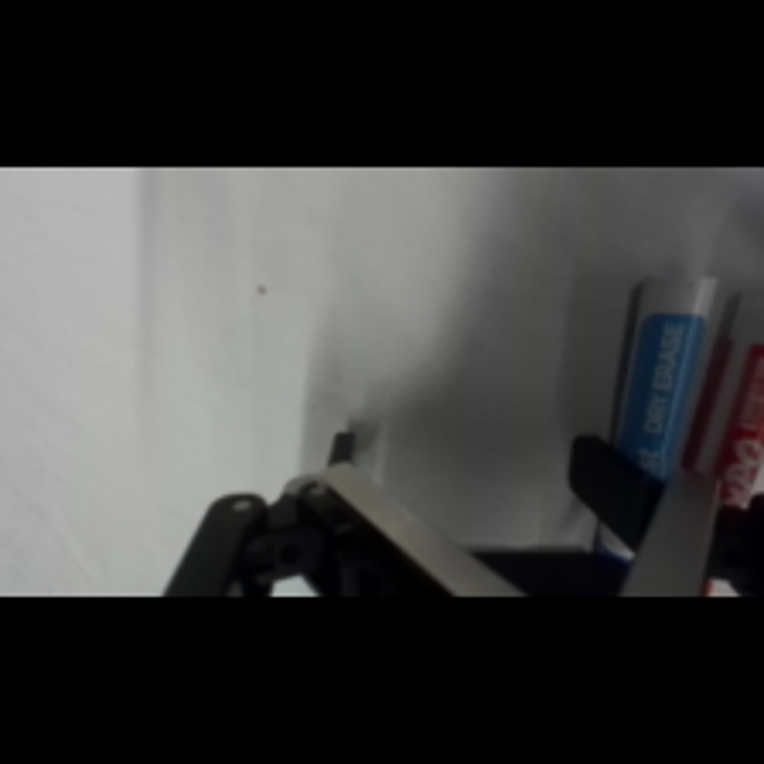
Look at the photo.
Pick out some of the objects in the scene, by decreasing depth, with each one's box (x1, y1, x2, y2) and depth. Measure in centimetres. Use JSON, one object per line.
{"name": "blue dry erase marker", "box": [600, 280, 716, 556], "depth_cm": 12.5}
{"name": "red dry erase marker", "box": [686, 290, 764, 508], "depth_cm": 12.4}

